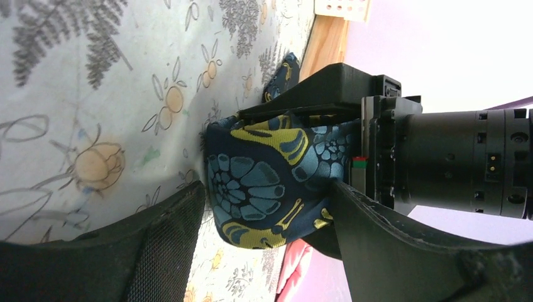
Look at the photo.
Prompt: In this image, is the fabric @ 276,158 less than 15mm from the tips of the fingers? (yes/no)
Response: No

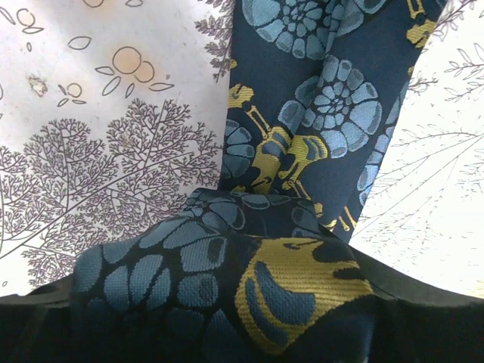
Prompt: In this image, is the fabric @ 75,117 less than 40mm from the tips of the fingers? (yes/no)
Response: No

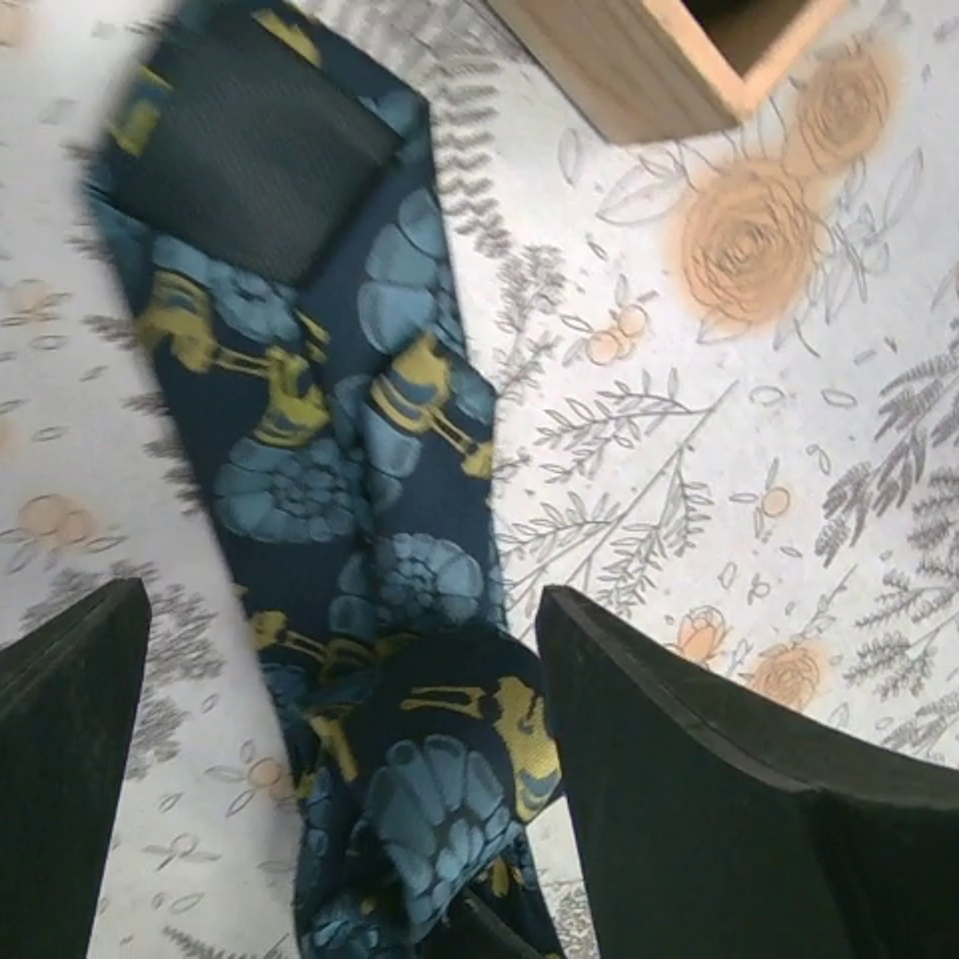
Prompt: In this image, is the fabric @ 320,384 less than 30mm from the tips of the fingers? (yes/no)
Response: No

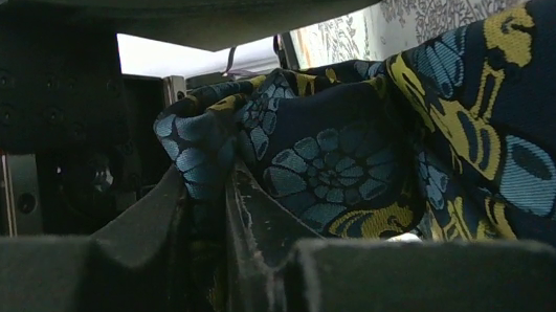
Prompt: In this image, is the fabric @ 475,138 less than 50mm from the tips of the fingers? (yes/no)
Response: No

